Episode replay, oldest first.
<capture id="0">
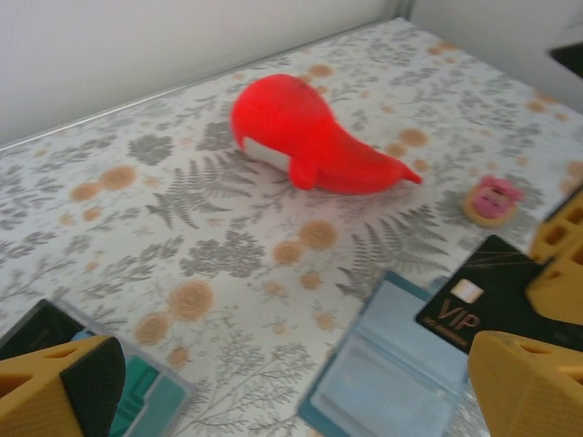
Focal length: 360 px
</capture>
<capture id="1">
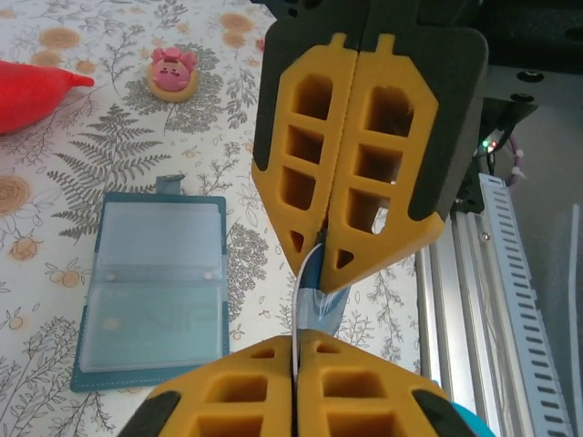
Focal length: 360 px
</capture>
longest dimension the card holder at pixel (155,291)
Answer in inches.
About 6.1 inches
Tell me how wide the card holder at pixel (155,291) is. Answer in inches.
About 4.0 inches
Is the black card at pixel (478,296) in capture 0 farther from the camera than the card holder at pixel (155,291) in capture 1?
No
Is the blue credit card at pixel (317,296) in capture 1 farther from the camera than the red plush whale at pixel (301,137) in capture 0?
No
